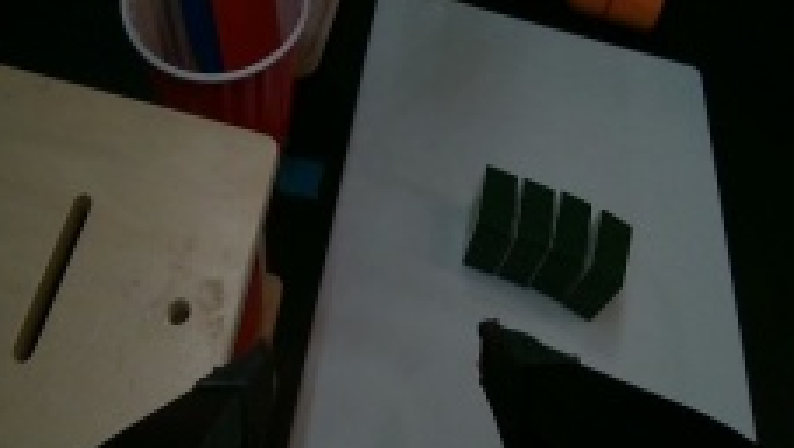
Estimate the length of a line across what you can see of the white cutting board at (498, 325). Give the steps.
Real size ≈ 25.9 cm
Opposite edges: (323, 291), (742, 374)
Size in pixels = √((742 − 323)² + (374 − 291)²) = 427 px
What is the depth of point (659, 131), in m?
0.400
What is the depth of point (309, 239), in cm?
34.1
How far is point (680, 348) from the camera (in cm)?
33.5
